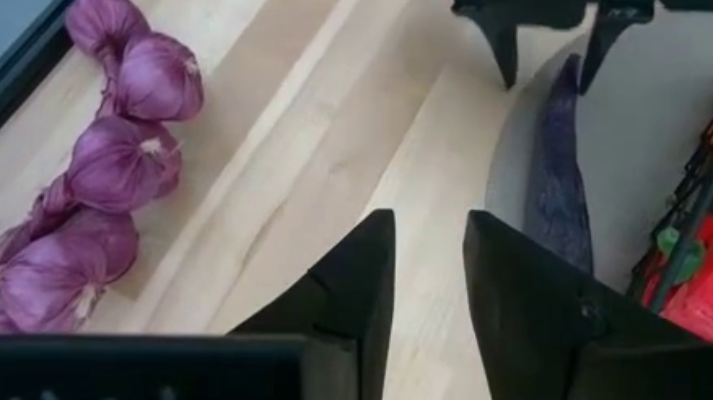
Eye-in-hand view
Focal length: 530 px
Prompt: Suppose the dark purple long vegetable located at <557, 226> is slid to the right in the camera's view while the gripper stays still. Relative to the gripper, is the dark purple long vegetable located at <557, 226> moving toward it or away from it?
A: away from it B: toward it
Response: A

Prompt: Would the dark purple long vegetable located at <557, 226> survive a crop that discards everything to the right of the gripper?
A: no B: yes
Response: A

